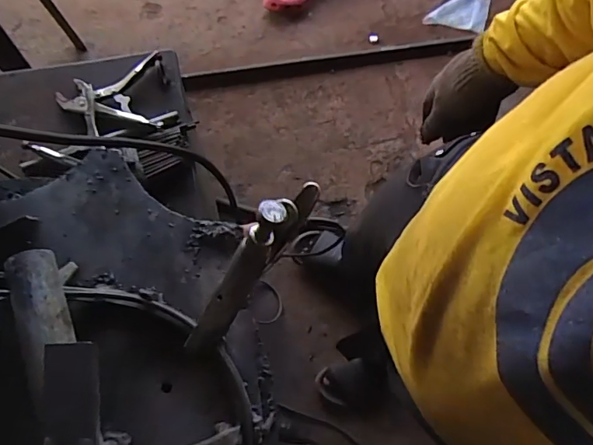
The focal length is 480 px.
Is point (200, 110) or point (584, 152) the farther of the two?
point (200, 110)

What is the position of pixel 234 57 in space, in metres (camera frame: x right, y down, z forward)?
(-0.178, -0.471, 1.385)

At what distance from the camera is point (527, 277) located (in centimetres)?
21.8

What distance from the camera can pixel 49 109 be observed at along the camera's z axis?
76.7cm

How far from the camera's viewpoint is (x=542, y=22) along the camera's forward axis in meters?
0.414

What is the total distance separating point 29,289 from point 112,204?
0.100 m

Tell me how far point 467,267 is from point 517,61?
294 mm

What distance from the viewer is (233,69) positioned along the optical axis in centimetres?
136.9

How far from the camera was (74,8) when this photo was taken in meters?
1.437

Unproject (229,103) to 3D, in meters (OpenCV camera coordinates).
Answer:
(-0.187, -0.334, 1.356)

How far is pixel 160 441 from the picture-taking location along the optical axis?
1.191 feet

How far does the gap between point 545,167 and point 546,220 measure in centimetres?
2.3

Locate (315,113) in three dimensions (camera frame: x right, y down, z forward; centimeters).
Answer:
(5.3, -31.0, 137.3)

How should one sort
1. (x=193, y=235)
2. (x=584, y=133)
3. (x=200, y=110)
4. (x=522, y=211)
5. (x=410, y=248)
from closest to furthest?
(x=584, y=133), (x=522, y=211), (x=410, y=248), (x=193, y=235), (x=200, y=110)

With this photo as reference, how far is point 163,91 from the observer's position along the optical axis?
773 millimetres

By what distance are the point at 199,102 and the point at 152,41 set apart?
260 millimetres

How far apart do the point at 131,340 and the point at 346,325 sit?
897 mm

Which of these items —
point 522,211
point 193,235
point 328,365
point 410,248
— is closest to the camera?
point 522,211

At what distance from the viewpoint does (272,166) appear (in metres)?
1.318

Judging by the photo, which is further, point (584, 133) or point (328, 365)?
point (328, 365)

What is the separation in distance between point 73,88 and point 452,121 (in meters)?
0.580

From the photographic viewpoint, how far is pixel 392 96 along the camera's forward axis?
53.90 inches

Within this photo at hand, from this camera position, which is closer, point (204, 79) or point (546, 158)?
point (546, 158)
